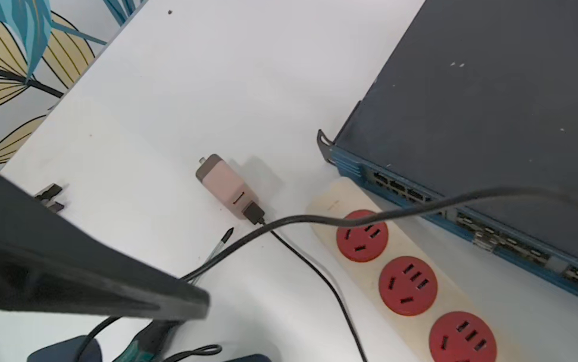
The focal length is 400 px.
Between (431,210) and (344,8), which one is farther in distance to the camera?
(344,8)

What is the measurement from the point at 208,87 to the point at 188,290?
1.185 ft

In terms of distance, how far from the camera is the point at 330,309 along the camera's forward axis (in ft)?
0.988

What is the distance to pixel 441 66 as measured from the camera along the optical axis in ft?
1.018

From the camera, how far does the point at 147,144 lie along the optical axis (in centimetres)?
44.1

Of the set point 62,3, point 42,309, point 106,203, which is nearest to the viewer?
point 42,309

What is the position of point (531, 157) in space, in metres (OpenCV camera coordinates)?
(0.155, -0.013, 0.260)

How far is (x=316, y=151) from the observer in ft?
1.204

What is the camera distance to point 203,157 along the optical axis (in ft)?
1.336

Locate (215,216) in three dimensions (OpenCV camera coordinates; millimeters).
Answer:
(-69, 31, 372)

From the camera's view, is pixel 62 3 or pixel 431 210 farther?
pixel 62 3

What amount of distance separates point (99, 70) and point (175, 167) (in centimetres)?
21.2

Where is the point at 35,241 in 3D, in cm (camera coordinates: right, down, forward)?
(-6.2, 1.4, 9.6)

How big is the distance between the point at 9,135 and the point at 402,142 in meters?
0.558

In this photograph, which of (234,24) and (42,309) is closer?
(42,309)

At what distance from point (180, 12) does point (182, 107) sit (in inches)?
5.81

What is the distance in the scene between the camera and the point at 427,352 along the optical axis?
0.242 metres

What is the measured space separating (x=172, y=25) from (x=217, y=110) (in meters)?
0.164

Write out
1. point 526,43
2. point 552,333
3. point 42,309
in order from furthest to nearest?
point 526,43
point 552,333
point 42,309

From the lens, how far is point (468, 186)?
265 mm

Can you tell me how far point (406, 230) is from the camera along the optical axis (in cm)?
31.0

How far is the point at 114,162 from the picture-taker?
44.5cm

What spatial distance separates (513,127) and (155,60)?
40.0 centimetres
